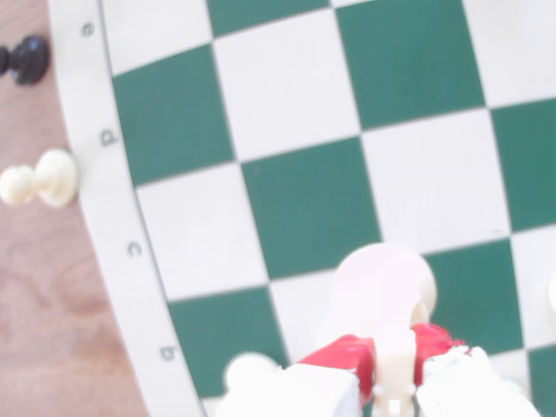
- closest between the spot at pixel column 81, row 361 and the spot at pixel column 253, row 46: spot at pixel column 253, row 46
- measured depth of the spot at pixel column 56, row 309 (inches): 7.9
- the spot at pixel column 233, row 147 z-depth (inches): 6.9
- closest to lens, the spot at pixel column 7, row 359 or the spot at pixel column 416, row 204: spot at pixel column 416, row 204
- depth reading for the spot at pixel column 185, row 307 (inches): 7.4
